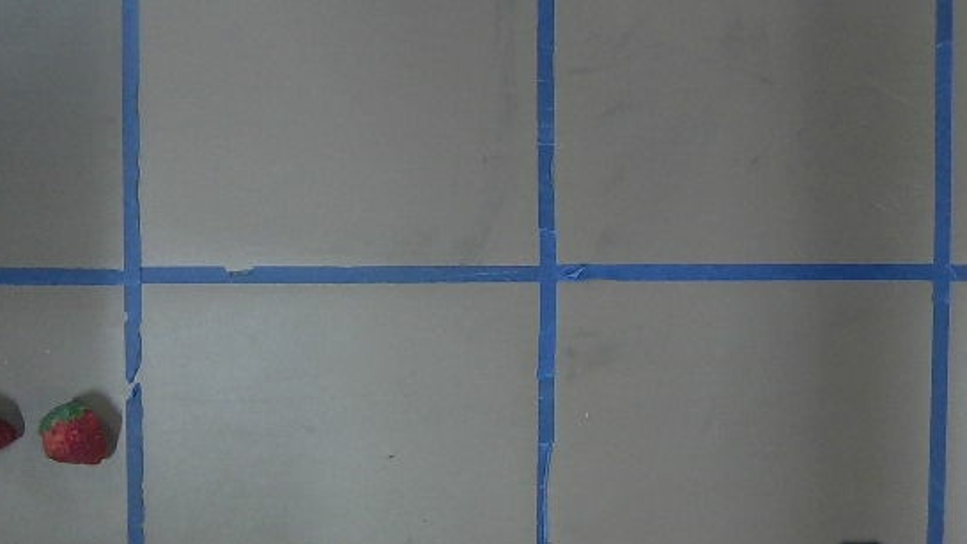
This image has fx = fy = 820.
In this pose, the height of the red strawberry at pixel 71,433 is 0.026m.
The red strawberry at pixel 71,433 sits 0.464m from the camera.
